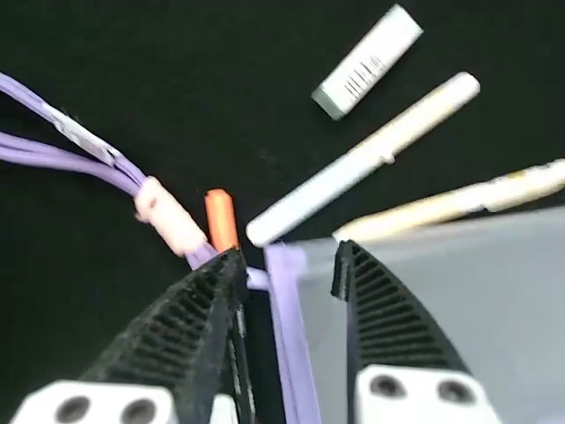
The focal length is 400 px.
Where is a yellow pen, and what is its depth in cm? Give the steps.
Position in the image: (458, 204)
Endpoints: (447, 192), (455, 218)
Size in pixels = sqrt((455 - 447)^2 + (218 - 192)^2) = 27 px
True size: about 1.4 cm
Depth = focal length * true size / size in pixels = 400 * 1.4 / 27 = 20.7 cm
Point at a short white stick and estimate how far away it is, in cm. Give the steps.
Position in the image: (367, 62)
Endpoints: (352, 49), (381, 76)
Size in pixels = sqrt((381 - 352)^2 + (76 - 49)^2) = 40 px
True size: about 2.0 cm
Depth = focal length * true size / size in pixels = 400 * 2.0 / 40 = 20.0 cm
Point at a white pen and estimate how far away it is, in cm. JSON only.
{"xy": [362, 163], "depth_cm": 20.4}
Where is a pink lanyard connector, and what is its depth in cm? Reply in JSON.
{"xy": [169, 215], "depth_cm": 18.4}
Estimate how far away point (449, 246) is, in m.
0.211
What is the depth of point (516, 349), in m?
0.214
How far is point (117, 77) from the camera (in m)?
0.196
